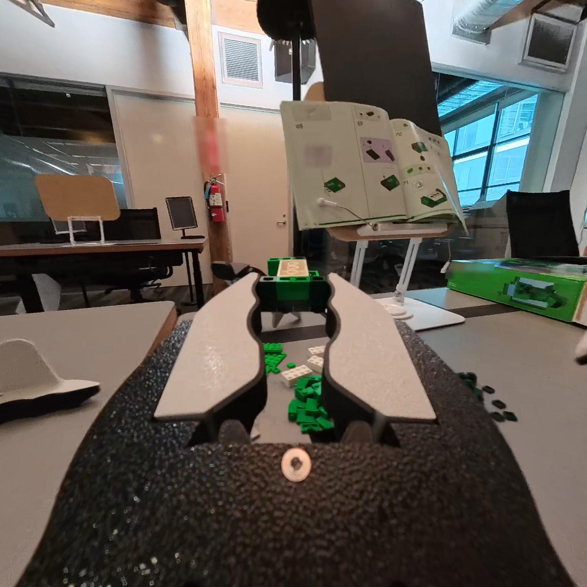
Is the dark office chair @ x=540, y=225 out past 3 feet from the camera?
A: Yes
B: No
A
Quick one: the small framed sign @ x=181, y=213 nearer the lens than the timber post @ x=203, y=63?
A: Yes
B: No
B
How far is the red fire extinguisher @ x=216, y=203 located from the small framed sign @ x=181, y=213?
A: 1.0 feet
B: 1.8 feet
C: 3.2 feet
B
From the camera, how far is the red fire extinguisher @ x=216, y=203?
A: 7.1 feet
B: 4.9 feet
A
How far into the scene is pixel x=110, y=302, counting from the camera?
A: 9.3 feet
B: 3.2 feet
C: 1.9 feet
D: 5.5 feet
A
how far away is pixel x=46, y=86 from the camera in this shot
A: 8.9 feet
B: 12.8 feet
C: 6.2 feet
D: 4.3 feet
A
